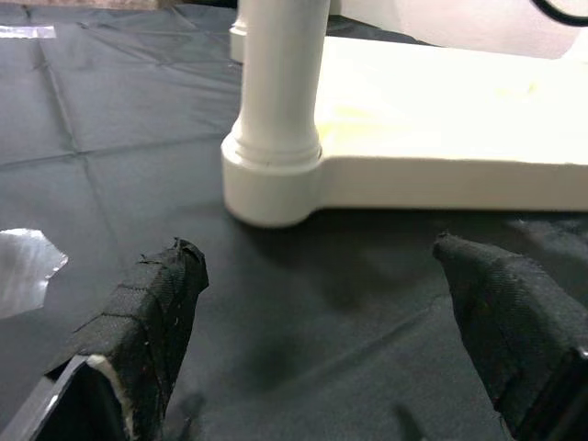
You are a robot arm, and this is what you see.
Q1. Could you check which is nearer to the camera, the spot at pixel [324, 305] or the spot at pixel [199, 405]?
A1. The spot at pixel [199, 405], it seems.

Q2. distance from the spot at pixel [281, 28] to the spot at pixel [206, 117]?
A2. Just about 170 millimeters.

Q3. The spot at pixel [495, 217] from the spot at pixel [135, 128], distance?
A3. The distance is about 248 millimeters.

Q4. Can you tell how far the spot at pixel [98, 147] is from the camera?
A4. Depth: 236 millimeters.

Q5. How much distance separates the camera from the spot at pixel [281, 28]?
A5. 139 millimeters from the camera.

